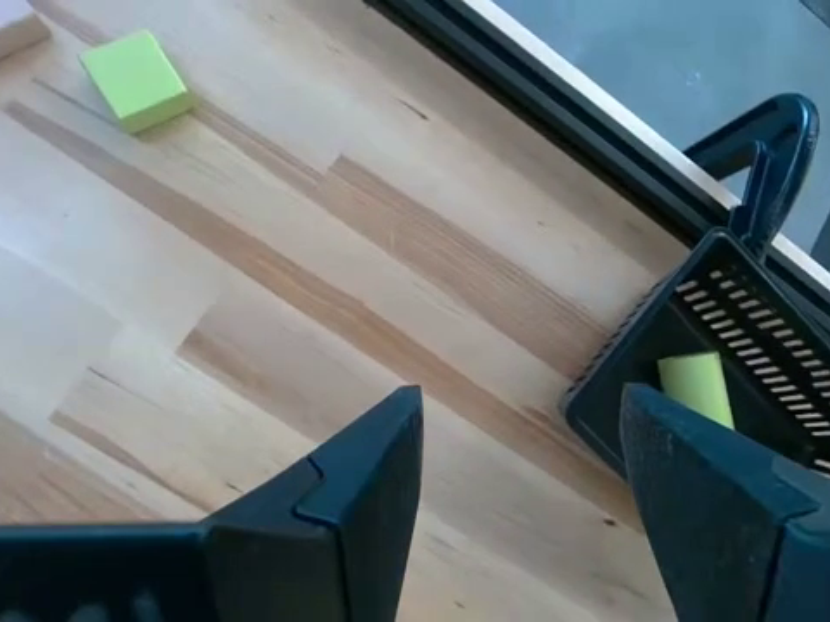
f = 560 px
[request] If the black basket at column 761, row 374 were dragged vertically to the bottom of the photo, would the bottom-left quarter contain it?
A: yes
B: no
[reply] B: no
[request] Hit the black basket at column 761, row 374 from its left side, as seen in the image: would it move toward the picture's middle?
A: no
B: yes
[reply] A: no
